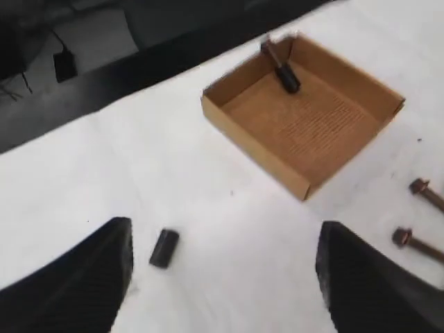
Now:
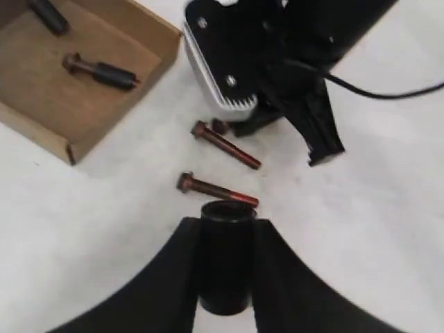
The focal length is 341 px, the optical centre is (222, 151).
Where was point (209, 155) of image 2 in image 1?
[425, 215]
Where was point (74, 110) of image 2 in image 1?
[302, 156]
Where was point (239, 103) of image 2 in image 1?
out of view
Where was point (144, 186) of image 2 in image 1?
[361, 232]
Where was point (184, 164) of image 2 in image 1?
[399, 218]
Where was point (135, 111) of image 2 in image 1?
[352, 162]
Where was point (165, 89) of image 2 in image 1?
[380, 145]
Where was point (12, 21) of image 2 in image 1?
[257, 81]
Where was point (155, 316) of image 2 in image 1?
on the gripper
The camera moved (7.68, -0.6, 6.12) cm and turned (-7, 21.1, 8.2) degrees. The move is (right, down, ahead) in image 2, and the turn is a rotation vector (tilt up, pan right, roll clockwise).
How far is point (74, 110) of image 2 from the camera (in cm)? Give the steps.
In image 1: (302, 156)
Lens distortion: small
With the camera's turn undone = (302, 156) rotated by (7, -21.1, -8.2) degrees = (172, 112)
Disparity in x = 172 - 74 = 98 px
Pixels from centre = 172 - 222 = -50 px
Depth = (focal length * move right - pixels from centre * move ahead) / disparity = (341 * 7.68 - (-50) * 6.12) / 98 = (2618.88 - (-306)) / 98 = 2924.88 / 98 = 29.8 cm
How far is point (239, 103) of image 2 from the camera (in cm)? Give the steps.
In image 1: out of view, so can't triangulate
Estimated depth: about 20.3 cm
